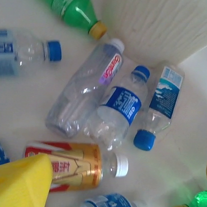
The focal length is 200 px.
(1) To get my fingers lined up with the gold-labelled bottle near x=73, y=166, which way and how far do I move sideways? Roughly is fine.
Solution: left: 6cm
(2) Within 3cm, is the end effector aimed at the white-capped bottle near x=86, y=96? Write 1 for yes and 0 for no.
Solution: 0
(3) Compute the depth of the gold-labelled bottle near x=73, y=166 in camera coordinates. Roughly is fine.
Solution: 23cm
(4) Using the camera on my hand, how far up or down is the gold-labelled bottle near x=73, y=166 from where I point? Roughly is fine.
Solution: down: 11cm
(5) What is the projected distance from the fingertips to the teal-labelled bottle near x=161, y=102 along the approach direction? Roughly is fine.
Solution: 20cm
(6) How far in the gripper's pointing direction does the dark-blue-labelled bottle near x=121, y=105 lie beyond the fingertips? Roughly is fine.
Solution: 18cm
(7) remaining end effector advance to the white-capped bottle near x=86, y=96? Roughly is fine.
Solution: 18cm
